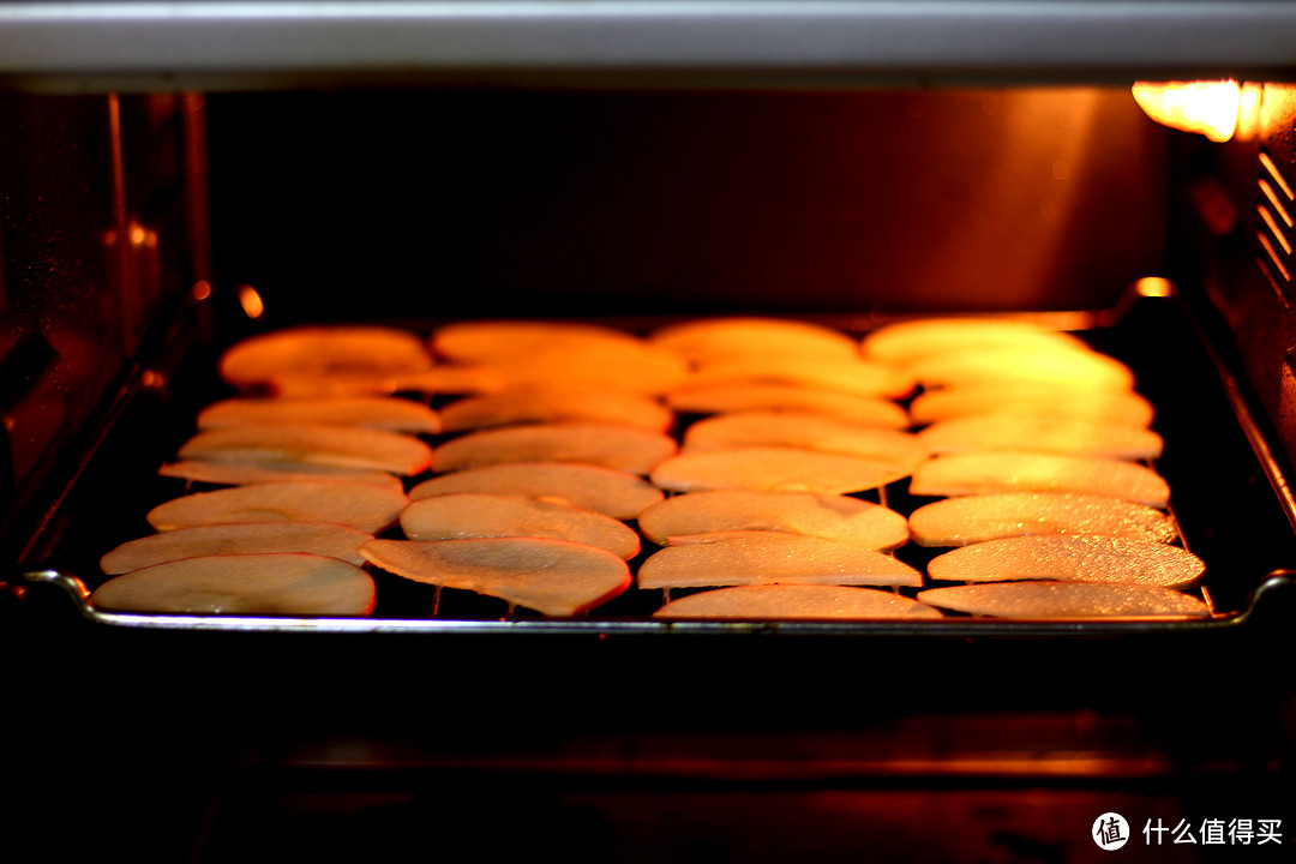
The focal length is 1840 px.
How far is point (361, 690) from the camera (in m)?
0.462
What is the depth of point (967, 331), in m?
0.624
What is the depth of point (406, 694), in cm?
45.9
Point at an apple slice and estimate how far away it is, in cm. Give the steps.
Position in the image: (1063, 600)
Edges: (918, 598), (1209, 607)
Span in the image = √((1209 − 918)² + (607 − 598)²) = 291 px
Physical span ≈ 7.5 cm
Distance = focal length × physical span / span in the image = 1840 × 7.5 / 291 = 47.4 cm
